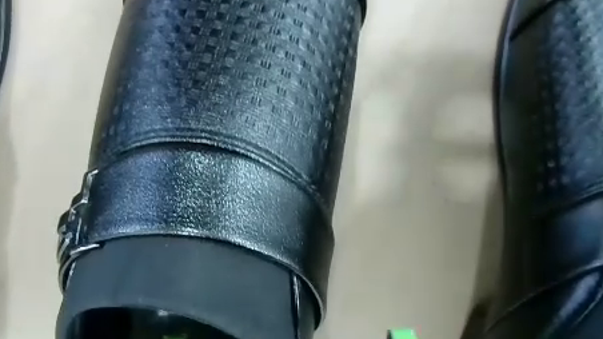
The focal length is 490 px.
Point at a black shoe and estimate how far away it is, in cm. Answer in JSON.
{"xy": [195, 230], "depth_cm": 10.2}
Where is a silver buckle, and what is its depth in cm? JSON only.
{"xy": [71, 227], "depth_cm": 11.1}
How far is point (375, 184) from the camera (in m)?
0.191
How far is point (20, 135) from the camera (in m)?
0.185
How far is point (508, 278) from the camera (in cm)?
15.5
